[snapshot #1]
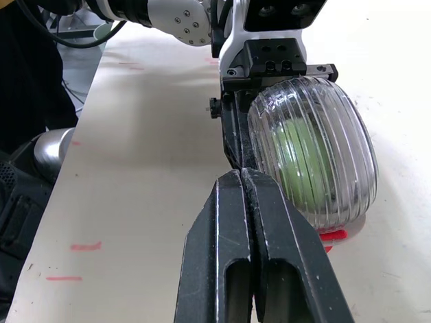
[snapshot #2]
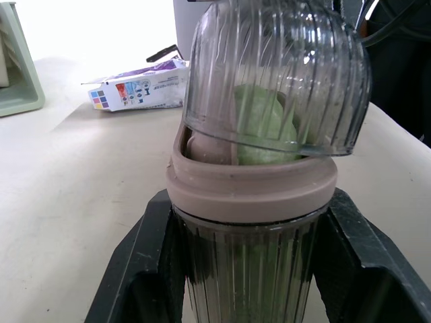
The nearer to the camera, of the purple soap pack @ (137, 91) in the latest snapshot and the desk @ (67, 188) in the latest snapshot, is the desk.
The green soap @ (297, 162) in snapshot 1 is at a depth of 10.0 cm.
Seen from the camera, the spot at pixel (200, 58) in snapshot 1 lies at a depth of 31.0 cm.
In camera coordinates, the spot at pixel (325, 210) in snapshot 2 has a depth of 6.5 cm.
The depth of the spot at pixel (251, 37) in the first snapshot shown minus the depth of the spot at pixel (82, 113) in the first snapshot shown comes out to -9.4 cm.
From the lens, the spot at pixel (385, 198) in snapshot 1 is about 20.9 cm away.
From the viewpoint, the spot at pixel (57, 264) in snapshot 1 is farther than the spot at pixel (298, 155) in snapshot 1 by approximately 7.1 cm.
